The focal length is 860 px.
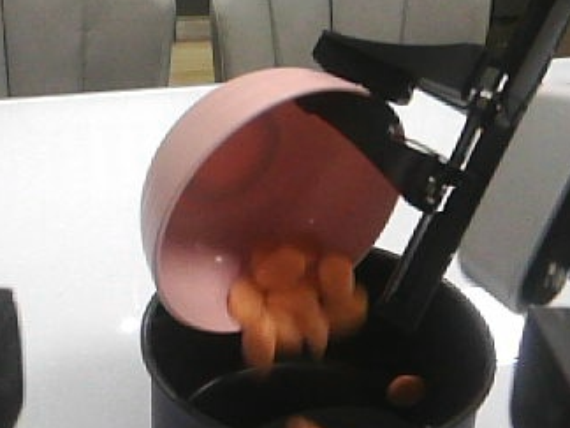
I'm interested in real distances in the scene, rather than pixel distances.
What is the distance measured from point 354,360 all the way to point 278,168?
0.453 feet

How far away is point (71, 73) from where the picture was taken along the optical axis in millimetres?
1301

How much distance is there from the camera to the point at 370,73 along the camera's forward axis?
35.3 centimetres

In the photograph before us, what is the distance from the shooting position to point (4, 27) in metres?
1.28

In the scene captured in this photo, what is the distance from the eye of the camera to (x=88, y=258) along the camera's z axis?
62.6 cm

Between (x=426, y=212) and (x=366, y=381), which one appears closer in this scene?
(x=426, y=212)

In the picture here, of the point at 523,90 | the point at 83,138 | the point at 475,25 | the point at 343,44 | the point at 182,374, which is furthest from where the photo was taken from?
the point at 475,25

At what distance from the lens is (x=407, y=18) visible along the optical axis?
1398mm

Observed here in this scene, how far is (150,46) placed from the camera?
1251 mm

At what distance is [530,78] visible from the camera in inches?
13.03

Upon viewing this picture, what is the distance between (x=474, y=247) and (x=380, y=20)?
3.819ft

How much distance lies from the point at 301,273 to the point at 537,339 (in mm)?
325

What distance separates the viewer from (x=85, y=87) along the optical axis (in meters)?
1.31

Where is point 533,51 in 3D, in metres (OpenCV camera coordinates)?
(0.096, -0.062, 0.330)

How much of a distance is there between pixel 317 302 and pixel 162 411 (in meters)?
0.09

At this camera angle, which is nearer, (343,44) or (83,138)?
(343,44)

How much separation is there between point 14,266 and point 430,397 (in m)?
0.31

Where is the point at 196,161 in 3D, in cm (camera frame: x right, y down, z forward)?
(-3.5, -2.1, 34.0)

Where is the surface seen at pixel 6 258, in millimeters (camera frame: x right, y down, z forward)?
(-199, 31, 620)

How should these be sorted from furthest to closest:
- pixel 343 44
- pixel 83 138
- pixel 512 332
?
1. pixel 83 138
2. pixel 512 332
3. pixel 343 44

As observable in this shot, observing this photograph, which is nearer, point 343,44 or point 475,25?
point 343,44

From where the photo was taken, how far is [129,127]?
82.9 cm
